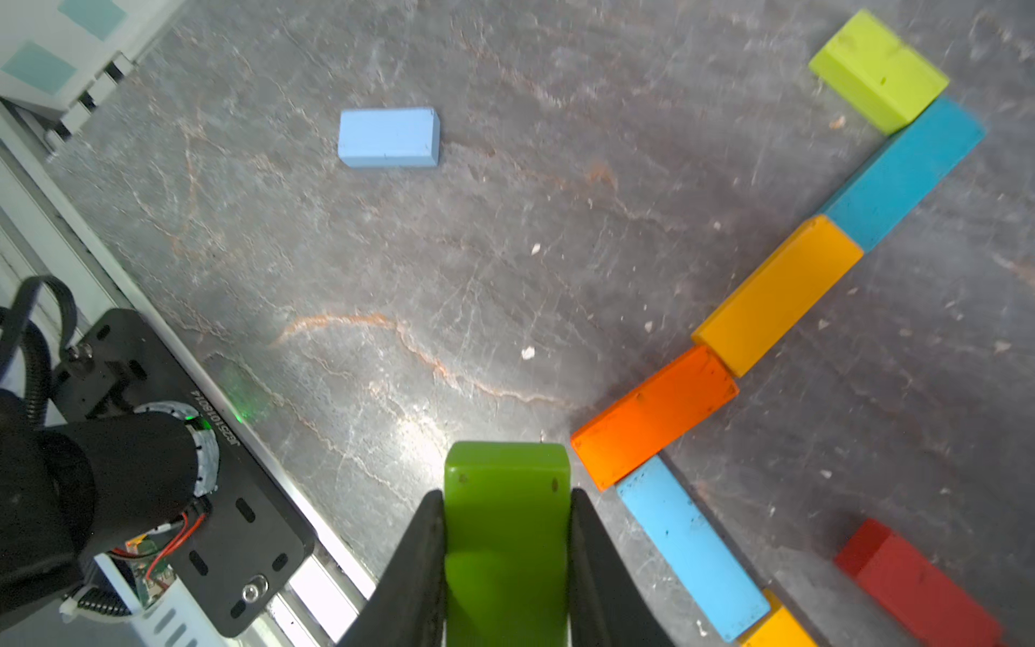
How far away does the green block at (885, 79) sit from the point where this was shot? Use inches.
The green block at (885, 79) sits 7.9 inches from the camera.
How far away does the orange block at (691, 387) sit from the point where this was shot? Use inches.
The orange block at (691, 387) sits 7.7 inches from the camera.
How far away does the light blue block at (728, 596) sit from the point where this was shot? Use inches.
The light blue block at (728, 596) sits 7.2 inches from the camera.
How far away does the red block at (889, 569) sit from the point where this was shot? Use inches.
The red block at (889, 569) sits 7.0 inches from the camera.
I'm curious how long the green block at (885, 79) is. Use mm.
At full length, the green block at (885, 79) measures close to 61 millimeters.
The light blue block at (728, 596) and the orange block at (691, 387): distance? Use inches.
Straight-line distance, the light blue block at (728, 596) to the orange block at (691, 387): 3.9 inches.
